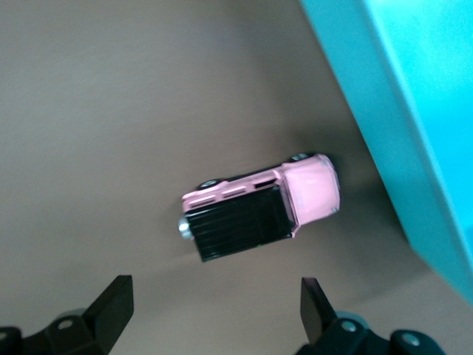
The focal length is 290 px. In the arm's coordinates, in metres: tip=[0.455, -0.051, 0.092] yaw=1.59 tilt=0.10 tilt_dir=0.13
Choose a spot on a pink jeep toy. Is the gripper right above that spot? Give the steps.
Pink jeep toy: pixel (239, 214)
Going straight down, the gripper lands at: (222, 243)
Offset right in the image ≈ 0.012 m
Offset up in the image ≈ 0.023 m
Image right, in the arm's axes = (cos(yaw), sin(yaw)) = (cos(1.59), sin(1.59)) = (-0.019, 1.000)
Image up, in the arm's axes = (-sin(yaw), cos(yaw)) = (-1.000, -0.019)
Move = offset right × image right + offset up × image up = 0.012 × (-0.019, 1.000) + 0.023 × (-1.000, -0.019) = (-0.023, 0.012) m
Goal = tip + move = (0.455, -0.051) + (-0.023, 0.012) = (0.432, -0.039) m
Length of the move = √((-0.023)² + 0.012²) = 0.026 m
Lined up (within 0.02 m)? 0.026 ≥ 0.02, so no
